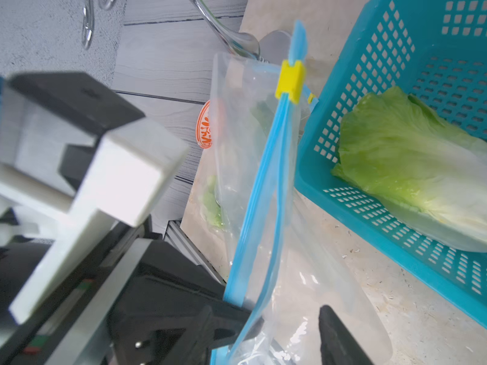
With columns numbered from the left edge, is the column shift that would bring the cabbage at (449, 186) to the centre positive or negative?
negative
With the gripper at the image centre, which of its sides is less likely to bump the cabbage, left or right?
left
